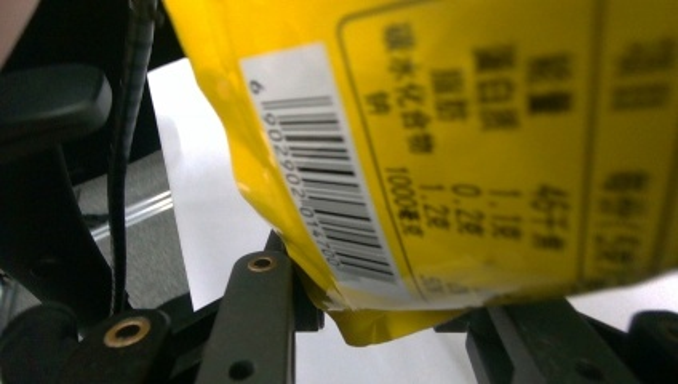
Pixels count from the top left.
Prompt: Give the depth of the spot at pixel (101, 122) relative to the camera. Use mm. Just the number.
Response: 241

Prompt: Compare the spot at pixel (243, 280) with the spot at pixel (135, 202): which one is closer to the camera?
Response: spot at pixel (243, 280)

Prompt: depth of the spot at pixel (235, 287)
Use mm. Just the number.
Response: 70

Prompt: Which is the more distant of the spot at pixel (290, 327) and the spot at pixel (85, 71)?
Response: spot at pixel (85, 71)

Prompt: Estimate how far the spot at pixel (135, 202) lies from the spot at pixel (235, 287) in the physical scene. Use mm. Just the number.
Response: 1400

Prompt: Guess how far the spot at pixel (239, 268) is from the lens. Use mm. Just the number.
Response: 76

